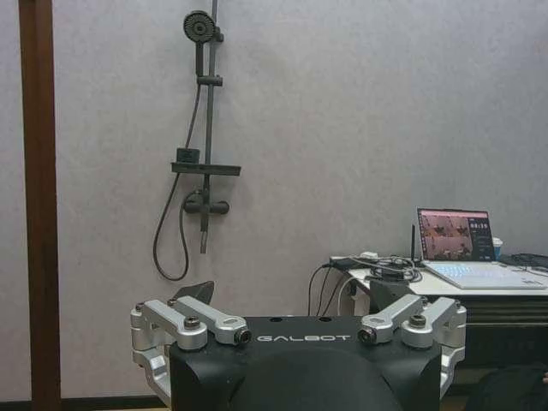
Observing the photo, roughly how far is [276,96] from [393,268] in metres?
0.860

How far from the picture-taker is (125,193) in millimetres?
1409

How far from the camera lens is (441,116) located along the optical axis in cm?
156.6

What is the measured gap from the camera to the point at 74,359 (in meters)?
1.451

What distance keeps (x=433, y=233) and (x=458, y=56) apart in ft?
2.767

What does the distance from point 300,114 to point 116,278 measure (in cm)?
106.8

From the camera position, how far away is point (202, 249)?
1387mm

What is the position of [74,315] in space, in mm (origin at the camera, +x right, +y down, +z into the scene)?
(-862, 453, 1432)

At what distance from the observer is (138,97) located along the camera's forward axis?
1377 mm

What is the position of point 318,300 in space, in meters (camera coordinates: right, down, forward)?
(0.194, 0.421, 1.557)

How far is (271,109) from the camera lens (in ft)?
4.780

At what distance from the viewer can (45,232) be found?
643 millimetres

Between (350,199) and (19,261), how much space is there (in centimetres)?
143.8

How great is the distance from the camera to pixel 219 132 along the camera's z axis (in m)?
1.438

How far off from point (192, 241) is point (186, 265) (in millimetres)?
110

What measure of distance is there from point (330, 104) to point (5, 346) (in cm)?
173.1

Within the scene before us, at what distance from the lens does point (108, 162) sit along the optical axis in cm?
138.7

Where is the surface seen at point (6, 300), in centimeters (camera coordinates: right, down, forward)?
(-112.2, 37.6, 138.8)
